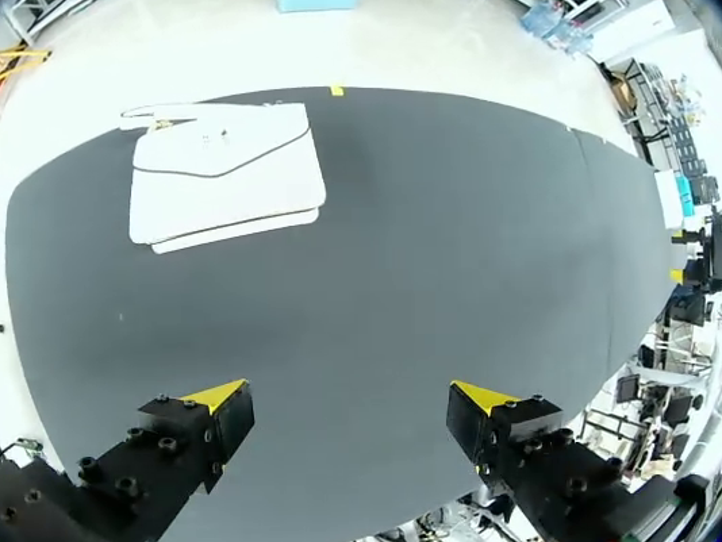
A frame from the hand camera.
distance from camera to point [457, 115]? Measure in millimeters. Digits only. 398
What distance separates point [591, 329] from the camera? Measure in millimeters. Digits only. 490
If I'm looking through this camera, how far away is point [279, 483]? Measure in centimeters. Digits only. 29.4
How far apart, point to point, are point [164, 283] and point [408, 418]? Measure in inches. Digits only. 14.0
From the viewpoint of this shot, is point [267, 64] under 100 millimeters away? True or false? False.
